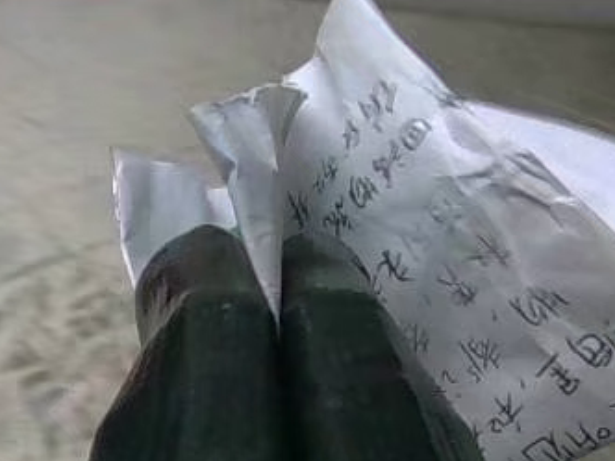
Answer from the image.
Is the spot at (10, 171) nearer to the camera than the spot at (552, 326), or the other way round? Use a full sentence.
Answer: Of the spot at (552, 326) and the spot at (10, 171), the camera is closer to the spot at (552, 326).
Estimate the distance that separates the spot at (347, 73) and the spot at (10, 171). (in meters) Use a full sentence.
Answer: The vector from the spot at (347, 73) to the spot at (10, 171) has a length of 0.742 meters.
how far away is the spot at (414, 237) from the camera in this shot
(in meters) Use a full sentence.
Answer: In this image, the depth of the spot at (414, 237) is roughly 0.105 meters.
